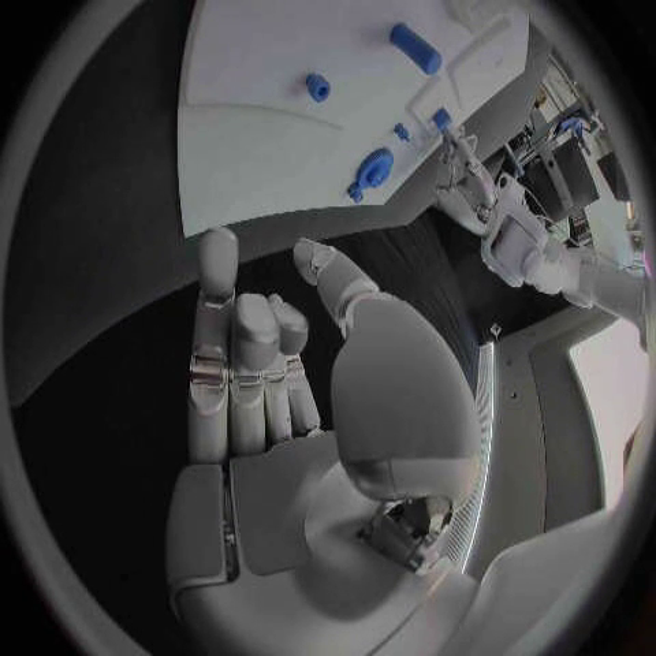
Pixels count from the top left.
Between the surface at 457,334 and the surface at 223,153, the nearer to the camera turns out to be the surface at 223,153.
Between the surface at 480,360 and the surface at 178,269, the nearer to the camera turns out to be the surface at 178,269.
Between the surface at 480,286 and the surface at 248,160, the nearer to the camera turns out to be the surface at 248,160.
Looking through the camera, the surface at 474,380 is about 1.98 m away.
